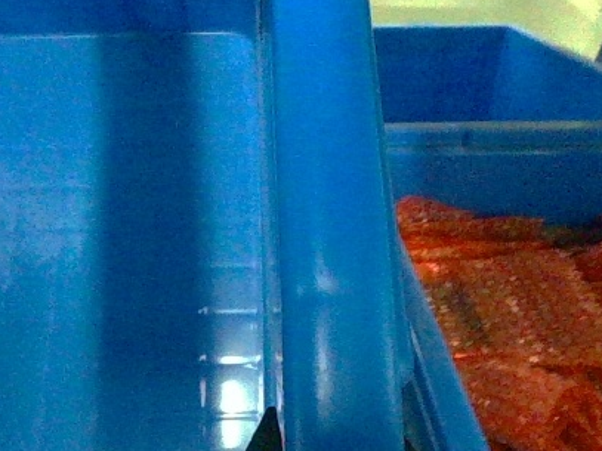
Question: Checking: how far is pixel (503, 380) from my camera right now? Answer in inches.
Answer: about 14.1 inches

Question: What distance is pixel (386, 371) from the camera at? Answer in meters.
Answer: about 0.079 meters

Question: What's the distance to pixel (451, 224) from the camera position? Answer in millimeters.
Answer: about 487 millimeters

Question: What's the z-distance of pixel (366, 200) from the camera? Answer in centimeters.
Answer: about 8.9 centimeters

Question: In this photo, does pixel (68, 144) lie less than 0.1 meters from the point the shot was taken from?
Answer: no

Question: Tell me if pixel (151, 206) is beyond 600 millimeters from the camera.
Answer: no

